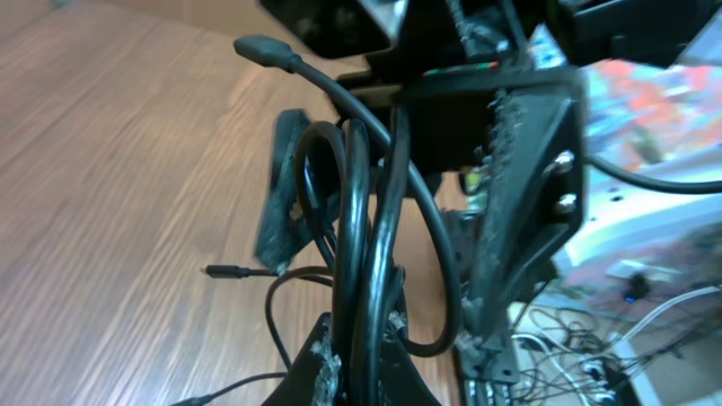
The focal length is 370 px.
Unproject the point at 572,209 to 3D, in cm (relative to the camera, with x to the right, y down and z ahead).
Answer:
(7.8, 0.2, 13.5)

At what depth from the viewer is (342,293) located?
0.082 meters

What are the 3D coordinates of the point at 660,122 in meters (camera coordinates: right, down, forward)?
(0.740, -0.201, 0.900)

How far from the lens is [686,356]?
53.16 inches

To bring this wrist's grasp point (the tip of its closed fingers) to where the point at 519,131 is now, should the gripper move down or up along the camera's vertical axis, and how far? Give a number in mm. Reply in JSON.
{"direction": "up", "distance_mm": 56}

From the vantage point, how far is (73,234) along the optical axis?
0.411 meters

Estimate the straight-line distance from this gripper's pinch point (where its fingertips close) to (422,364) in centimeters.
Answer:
35.7

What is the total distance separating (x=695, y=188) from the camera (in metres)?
0.282

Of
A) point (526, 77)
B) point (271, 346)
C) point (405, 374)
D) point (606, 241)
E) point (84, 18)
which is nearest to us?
point (405, 374)

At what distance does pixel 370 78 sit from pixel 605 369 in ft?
5.319

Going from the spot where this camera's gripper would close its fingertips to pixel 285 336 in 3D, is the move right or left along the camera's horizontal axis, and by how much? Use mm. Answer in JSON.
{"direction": "left", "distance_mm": 81}

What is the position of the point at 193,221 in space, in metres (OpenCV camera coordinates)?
(-0.213, 0.023, 0.461)

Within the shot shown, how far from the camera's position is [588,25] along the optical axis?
0.589ft

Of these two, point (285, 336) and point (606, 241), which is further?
point (285, 336)

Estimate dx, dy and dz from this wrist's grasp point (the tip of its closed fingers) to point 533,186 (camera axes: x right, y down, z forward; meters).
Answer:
(0.053, -0.039, 0.016)

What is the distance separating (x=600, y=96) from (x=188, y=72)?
2.977 ft

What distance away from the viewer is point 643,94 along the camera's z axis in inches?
33.69

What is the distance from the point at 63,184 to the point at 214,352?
29.3 cm

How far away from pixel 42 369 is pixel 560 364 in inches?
58.96

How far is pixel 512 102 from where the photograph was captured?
11.9cm

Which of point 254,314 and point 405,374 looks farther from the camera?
point 254,314

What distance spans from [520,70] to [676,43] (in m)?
0.123

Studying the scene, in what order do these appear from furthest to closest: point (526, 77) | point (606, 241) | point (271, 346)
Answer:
point (271, 346)
point (606, 241)
point (526, 77)

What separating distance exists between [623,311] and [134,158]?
5.799ft

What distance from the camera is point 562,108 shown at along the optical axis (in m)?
0.111

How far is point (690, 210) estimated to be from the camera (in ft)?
0.954

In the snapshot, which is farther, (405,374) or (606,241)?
(606,241)
